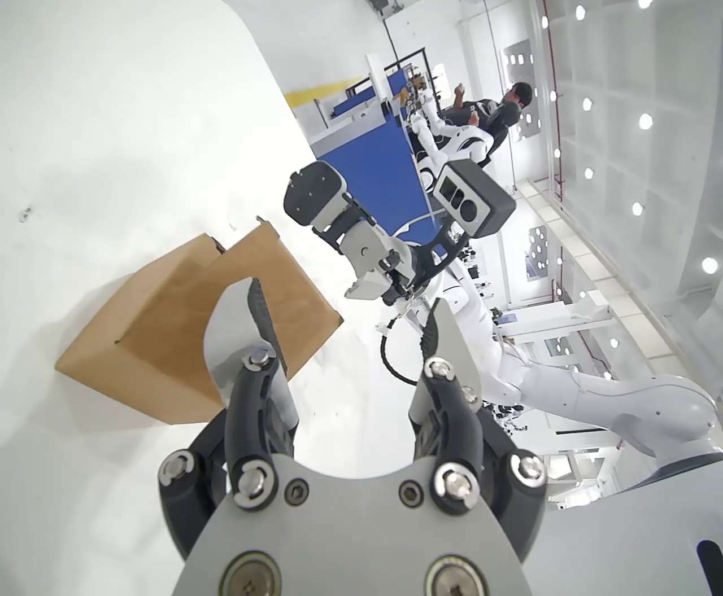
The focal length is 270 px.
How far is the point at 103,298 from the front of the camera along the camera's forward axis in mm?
166

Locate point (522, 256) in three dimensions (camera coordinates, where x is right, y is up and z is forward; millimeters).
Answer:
(3884, 1110, 6041)

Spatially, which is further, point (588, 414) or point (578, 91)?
point (578, 91)

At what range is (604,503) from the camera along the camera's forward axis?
0.358 m

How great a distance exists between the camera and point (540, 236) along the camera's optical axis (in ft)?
19.144

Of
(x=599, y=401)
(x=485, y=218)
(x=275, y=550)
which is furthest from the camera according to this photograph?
(x=599, y=401)

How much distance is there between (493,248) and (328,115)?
16.672 ft

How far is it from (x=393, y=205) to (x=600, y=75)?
562.5 centimetres

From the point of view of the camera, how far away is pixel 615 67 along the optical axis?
340.9 cm

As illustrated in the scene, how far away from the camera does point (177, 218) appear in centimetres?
22.5

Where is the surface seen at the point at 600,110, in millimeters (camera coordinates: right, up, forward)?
(4096, 3215, 4050)

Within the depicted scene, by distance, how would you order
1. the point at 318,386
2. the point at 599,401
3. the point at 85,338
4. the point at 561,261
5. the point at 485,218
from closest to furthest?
the point at 85,338, the point at 485,218, the point at 318,386, the point at 599,401, the point at 561,261

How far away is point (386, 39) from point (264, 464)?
7.169 m

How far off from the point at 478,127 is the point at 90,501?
2.674 meters

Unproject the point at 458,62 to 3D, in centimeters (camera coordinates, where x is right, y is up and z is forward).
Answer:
(204.5, 467.0, 492.1)

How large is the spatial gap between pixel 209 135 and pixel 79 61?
117 millimetres

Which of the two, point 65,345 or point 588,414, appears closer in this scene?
point 65,345

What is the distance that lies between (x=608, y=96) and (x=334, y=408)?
247.73 inches

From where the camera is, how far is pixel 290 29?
7.524 feet

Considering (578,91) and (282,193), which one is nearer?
(282,193)

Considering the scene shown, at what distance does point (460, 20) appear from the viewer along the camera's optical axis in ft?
14.899

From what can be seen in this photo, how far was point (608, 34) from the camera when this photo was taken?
3.283m

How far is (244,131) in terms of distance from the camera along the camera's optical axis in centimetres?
33.3
